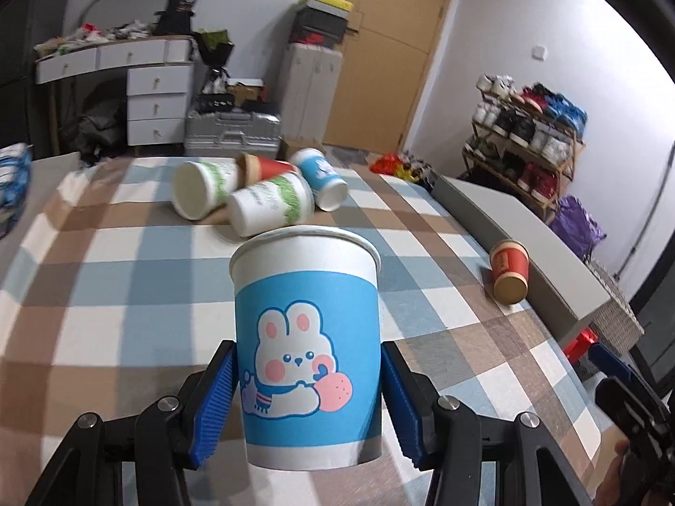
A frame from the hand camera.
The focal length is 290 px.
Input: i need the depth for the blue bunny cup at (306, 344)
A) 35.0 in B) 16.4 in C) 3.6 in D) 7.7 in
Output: C) 3.6 in
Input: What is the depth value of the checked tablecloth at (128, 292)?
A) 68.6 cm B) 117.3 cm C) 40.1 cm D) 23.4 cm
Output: D) 23.4 cm
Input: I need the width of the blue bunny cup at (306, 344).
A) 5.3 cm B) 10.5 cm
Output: A) 5.3 cm
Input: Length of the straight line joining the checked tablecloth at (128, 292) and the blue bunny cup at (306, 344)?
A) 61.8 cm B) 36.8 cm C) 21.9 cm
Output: C) 21.9 cm
